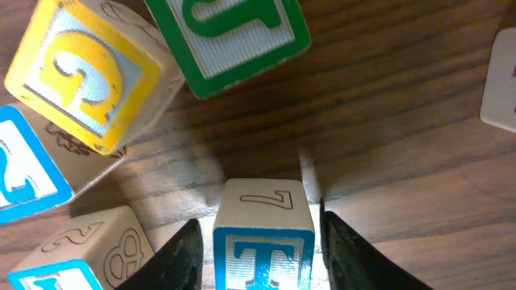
Which side of the blue-lettered cube at (52, 167) do I nudge, right or left, so it ends up farther from the middle of the image?
A. left B. right
=> B
To guard the block at (264, 233) against a sideways collision with the blue-lettered cube at (52, 167), on which side of the block at (264, 233) should a bumper go, right or left?
A. right B. left
=> B
After rotating the image 180 degrees, would the blue-lettered cube at (52, 167) be shown lower than the block at (264, 233)?
A. yes B. no
=> A
